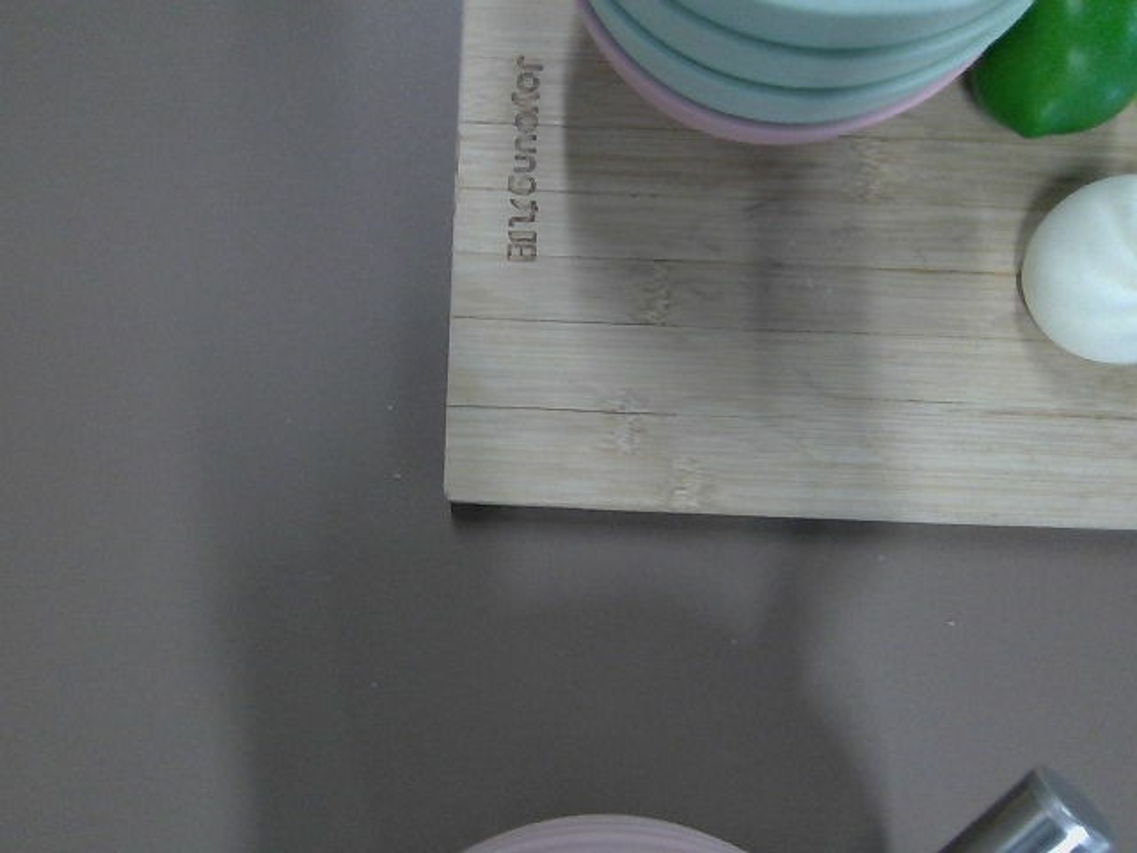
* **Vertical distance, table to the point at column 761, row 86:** 89 mm
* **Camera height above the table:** 297 mm
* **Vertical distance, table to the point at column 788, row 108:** 81 mm
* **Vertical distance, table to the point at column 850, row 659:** 0 mm
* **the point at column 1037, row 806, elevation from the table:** 124 mm
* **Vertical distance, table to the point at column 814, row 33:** 116 mm
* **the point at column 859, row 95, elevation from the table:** 89 mm
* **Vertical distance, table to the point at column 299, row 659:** 0 mm
